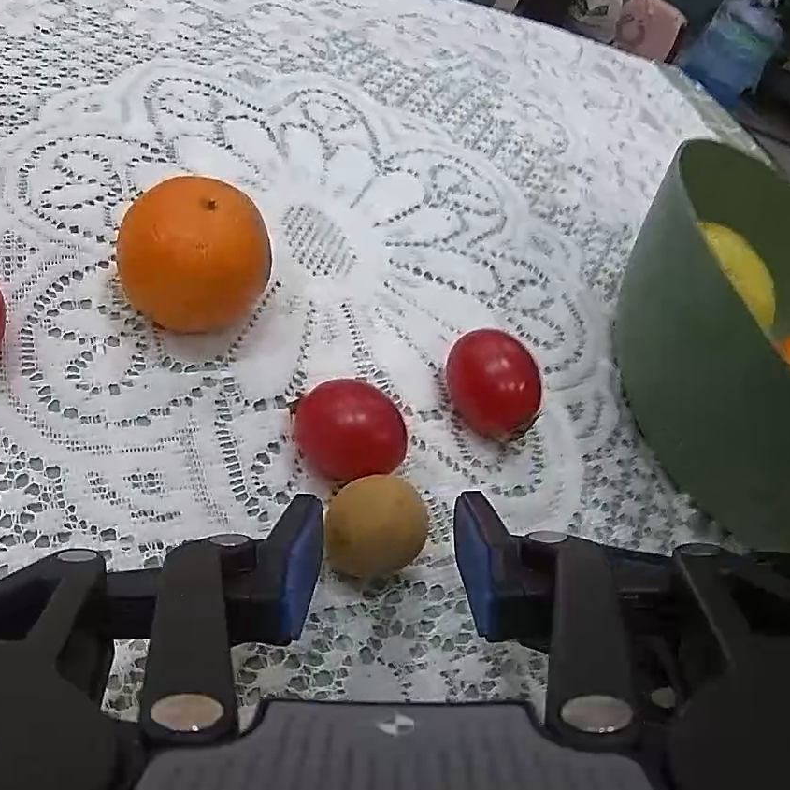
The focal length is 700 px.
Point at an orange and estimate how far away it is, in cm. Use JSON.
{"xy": [191, 244], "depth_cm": 18.6}
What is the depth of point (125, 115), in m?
0.265
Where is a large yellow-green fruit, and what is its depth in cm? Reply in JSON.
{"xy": [746, 262], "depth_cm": 26.2}
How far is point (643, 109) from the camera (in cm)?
52.2
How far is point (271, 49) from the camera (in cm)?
34.5
